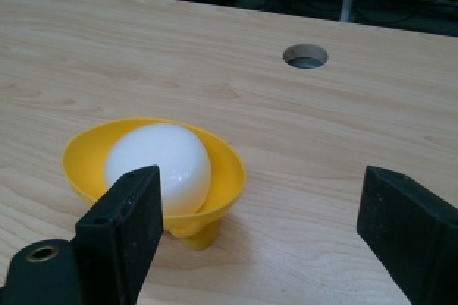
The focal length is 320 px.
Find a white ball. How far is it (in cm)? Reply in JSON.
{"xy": [162, 144], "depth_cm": 19.9}
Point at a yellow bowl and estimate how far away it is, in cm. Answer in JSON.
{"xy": [193, 228], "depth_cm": 18.8}
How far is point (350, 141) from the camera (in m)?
0.276
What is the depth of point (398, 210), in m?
0.083
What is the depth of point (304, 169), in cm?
26.1
